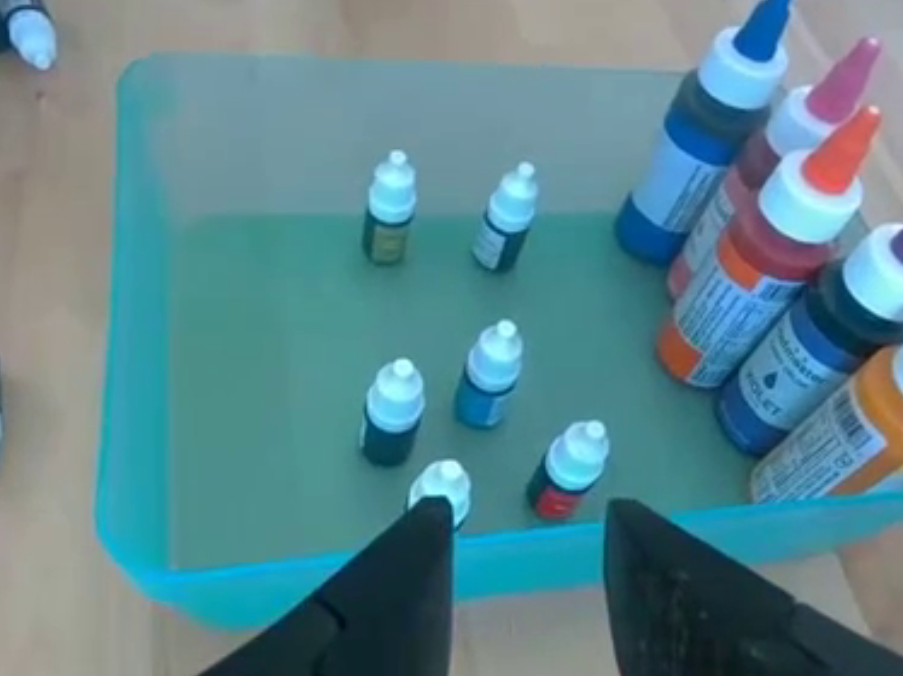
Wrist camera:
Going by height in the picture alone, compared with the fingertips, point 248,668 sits lower.
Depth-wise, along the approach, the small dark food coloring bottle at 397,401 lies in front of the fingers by 5.1in.
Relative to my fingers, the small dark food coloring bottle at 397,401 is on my left.
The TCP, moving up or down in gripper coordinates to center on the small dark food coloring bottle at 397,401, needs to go 0.9in down.
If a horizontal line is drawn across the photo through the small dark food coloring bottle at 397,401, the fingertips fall below it.
